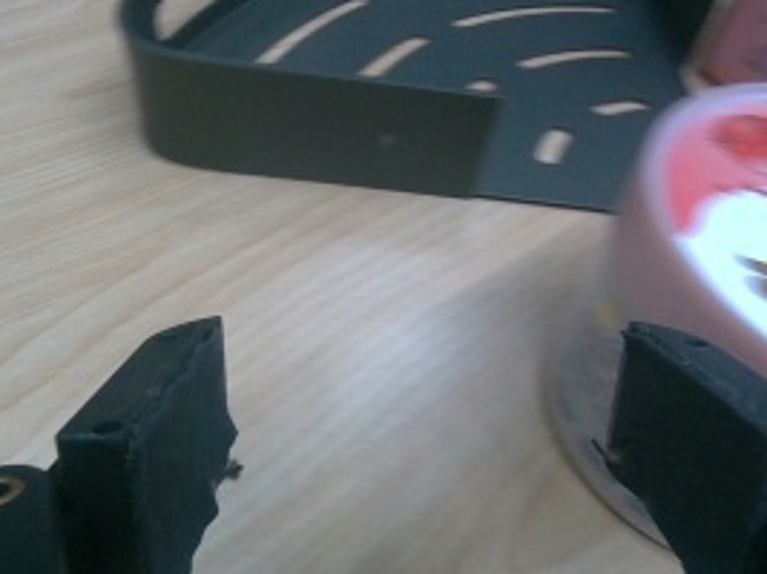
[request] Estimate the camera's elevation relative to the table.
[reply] 14.6 cm
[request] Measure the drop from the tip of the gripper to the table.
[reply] 4.9 cm
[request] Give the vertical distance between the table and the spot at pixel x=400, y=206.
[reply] 0.0 cm
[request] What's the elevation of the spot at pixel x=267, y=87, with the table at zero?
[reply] 3.6 cm
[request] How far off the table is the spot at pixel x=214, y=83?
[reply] 3.5 cm
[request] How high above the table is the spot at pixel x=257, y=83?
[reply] 3.7 cm
